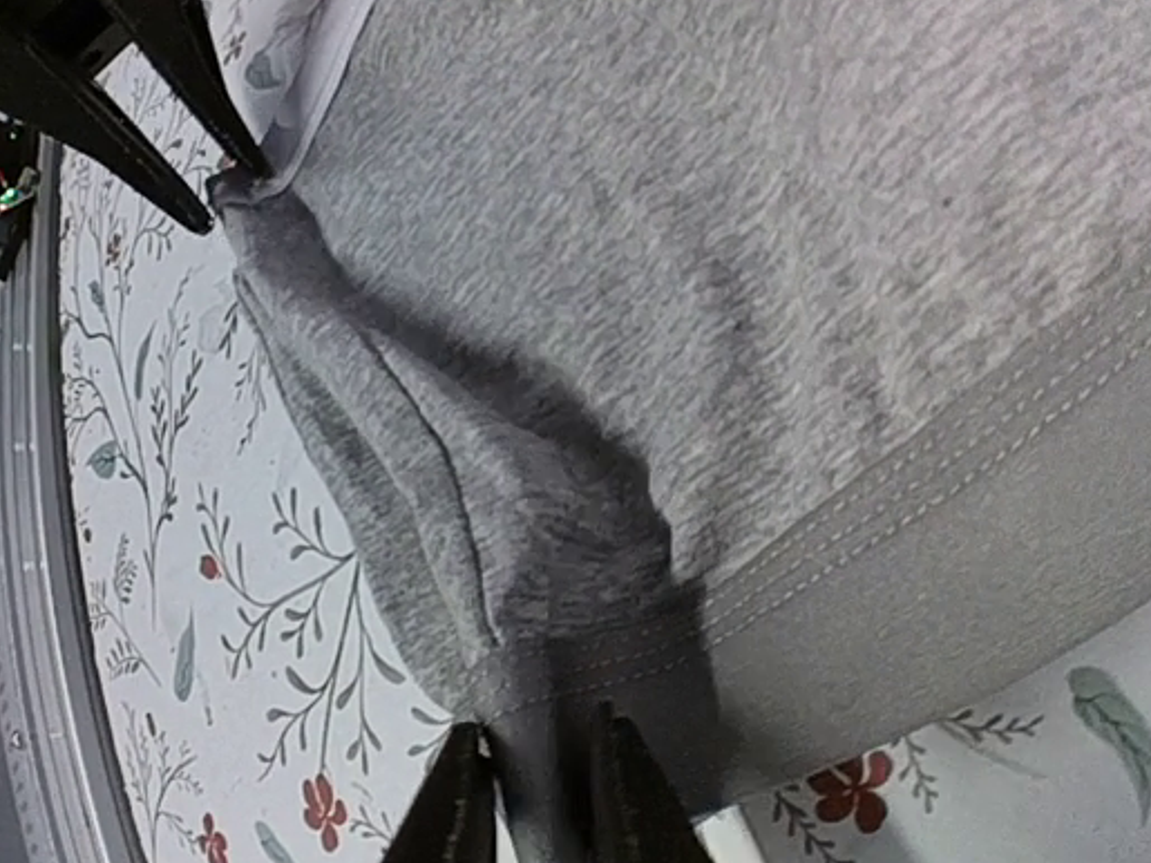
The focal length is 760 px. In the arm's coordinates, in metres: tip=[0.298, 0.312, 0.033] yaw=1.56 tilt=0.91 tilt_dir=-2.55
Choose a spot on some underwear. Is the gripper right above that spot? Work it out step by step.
Underwear: at (774, 231)
Where the gripper would land: (541, 749)
Gap right in the image ≈ 0.029 m
Gap up in the image ≈ 0.075 m
Image right, in the arm's axes = (cos(yaw), sin(yaw)) = (cos(1.56), sin(1.56)) = (0.011, 1.000)
Image up, in the arm's axes = (-sin(yaw), cos(yaw)) = (-1.000, 0.011)
Move = gap right * image right + gap up * image up = 0.029 * (0.011, 1.000) + 0.075 * (-1.000, 0.011) = (-0.075, 0.030) m
Goal = tip + move = (0.298, 0.312) + (-0.075, 0.030) = (0.223, 0.342) m
Length of the move = sqrt((-0.075)^2 + 0.030^2) = 0.081 m
Lined up (within 0.02 m)? 0.081 >= 0.02, so no
